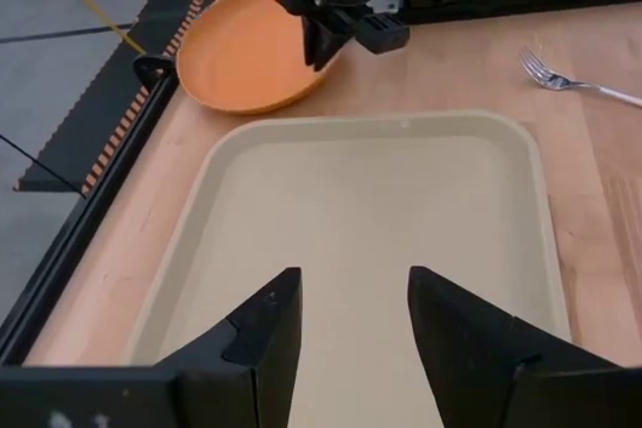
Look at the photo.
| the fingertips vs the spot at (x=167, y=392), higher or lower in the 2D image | Higher. |
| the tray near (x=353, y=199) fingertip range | 312 mm. |
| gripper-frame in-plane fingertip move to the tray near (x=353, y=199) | Right by 24 mm, then down by 64 mm. |
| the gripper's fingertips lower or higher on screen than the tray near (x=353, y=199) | Lower. |
